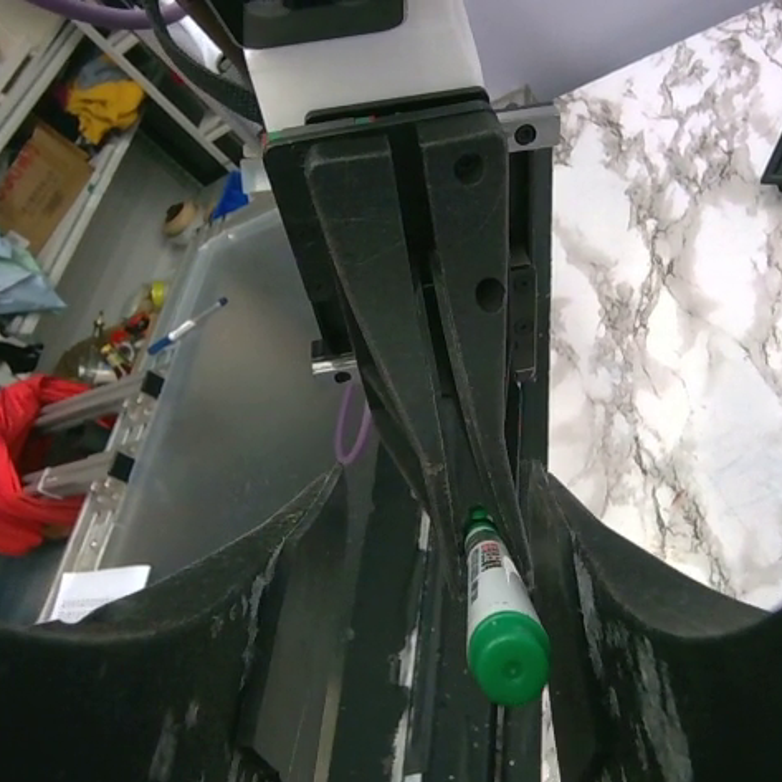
side offset the green marker:
1.1 cm to the right.
